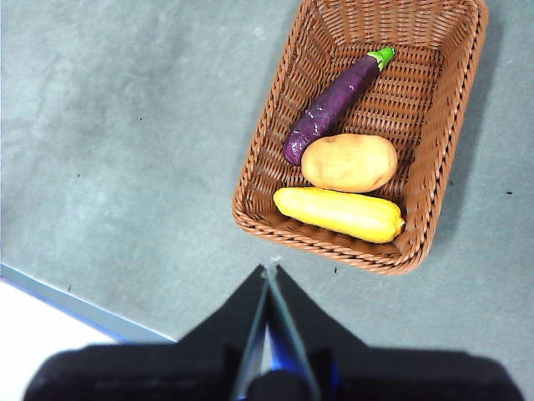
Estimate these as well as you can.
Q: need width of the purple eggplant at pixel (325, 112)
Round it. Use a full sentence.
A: The estimated width of the purple eggplant at pixel (325, 112) is 3 cm.
